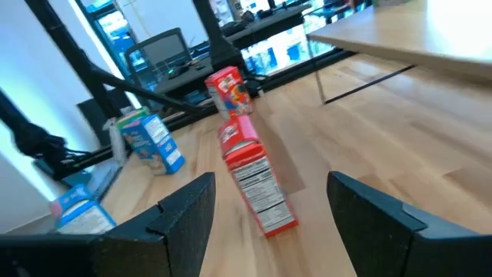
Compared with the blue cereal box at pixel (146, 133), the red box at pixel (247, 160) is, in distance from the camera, closer.
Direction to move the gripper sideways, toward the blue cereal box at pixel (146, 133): left.
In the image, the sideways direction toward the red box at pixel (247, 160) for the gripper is left.
